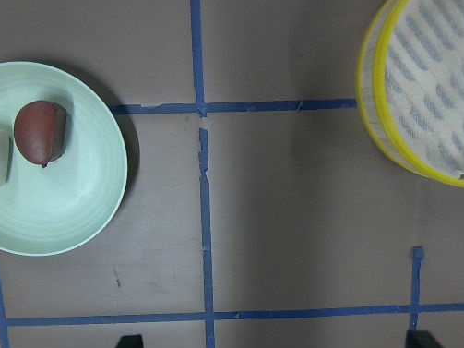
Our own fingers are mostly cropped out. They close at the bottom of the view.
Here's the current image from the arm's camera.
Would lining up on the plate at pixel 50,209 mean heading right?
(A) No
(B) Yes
(A) No
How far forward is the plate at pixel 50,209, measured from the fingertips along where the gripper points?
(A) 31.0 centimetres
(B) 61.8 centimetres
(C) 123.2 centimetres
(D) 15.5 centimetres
(A) 31.0 centimetres
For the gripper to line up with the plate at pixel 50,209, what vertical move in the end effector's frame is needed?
0.3 centimetres up
